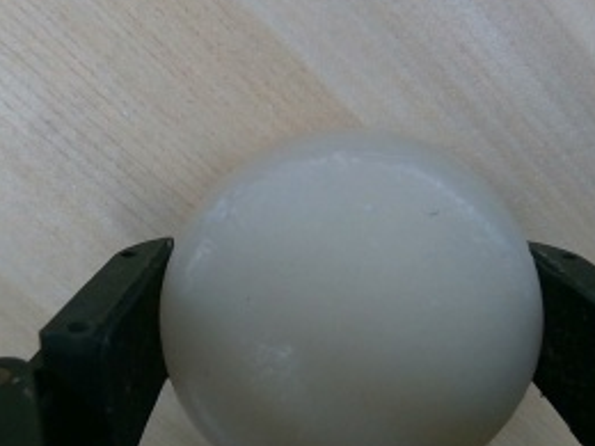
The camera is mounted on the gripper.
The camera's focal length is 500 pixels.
For the log: distance between point x=220, y=213 and the smooth off-white ball near x=353, y=319?
2.6 centimetres
How much extra distance from the camera does point x=589, y=140 have compared with point x=92, y=357?
4.9 centimetres
what depth is the smooth off-white ball near x=353, y=319 at
7.5 centimetres
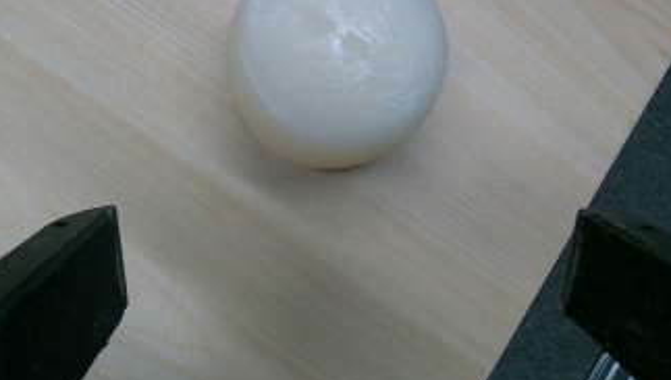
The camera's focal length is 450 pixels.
For the log: distance between the ball near x=339, y=50 and point x=455, y=349?
11.3 centimetres
How much extra distance from the camera does point x=516, y=250 have compared with the ball near x=339, y=50?
5.0 centimetres
what depth is point x=42, y=333 at
6.2 centimetres
